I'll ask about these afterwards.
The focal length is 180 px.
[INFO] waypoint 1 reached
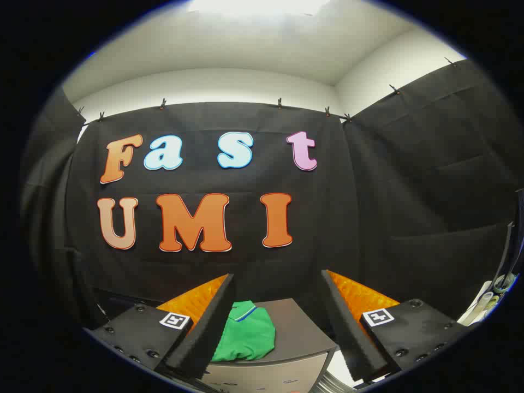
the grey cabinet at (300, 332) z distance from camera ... 0.306 meters.
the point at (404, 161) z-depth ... 0.850 meters.
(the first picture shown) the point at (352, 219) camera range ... 1.143 meters.
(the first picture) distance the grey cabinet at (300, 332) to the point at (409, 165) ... 1.144 meters.
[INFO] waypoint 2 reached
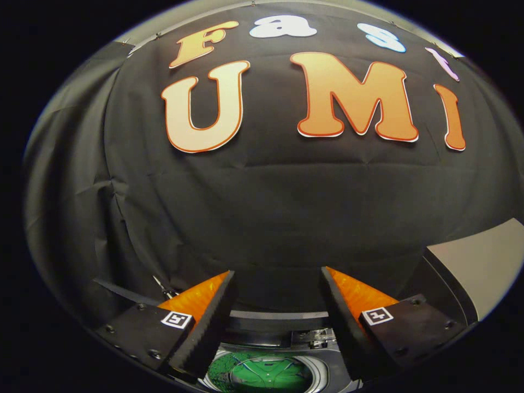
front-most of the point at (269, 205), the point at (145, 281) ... The point at (269, 205).
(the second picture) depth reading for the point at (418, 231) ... 0.423 meters.
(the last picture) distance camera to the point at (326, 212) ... 0.466 meters.
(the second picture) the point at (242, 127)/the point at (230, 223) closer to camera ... The point at (242, 127).
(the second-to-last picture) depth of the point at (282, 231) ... 1.010 meters.
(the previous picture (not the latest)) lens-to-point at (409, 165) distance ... 0.815 meters.
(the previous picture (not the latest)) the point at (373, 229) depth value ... 1.046 meters.
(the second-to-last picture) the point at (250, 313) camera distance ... 0.408 meters.
